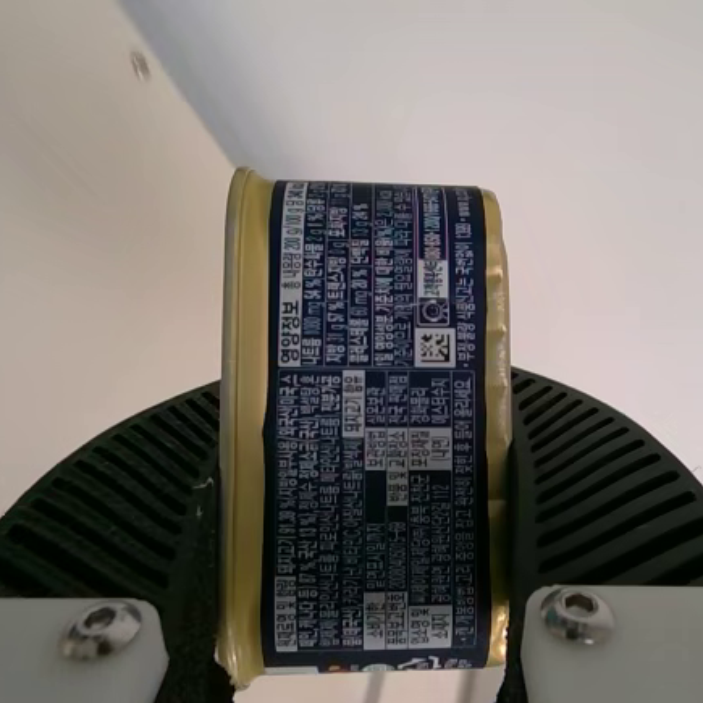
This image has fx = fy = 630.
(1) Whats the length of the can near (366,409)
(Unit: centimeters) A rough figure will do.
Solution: I'd guess 8 centimeters.
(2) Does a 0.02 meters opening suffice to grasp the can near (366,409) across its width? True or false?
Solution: false
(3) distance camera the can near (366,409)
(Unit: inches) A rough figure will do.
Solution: That's 4 inches.
